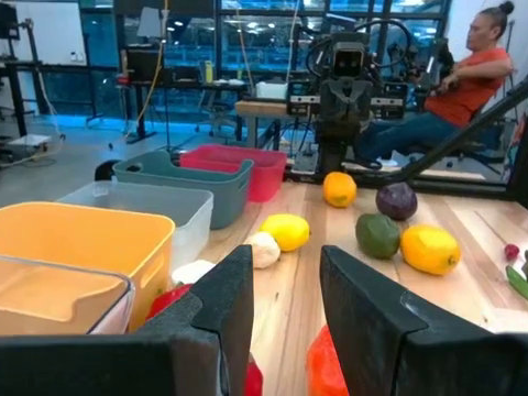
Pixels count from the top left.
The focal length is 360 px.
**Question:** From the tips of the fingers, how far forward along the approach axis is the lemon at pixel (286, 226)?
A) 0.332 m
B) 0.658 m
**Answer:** A

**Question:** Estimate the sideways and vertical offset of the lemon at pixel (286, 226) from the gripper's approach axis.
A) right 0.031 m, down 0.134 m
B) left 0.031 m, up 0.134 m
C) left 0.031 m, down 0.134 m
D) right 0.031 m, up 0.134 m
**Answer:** A

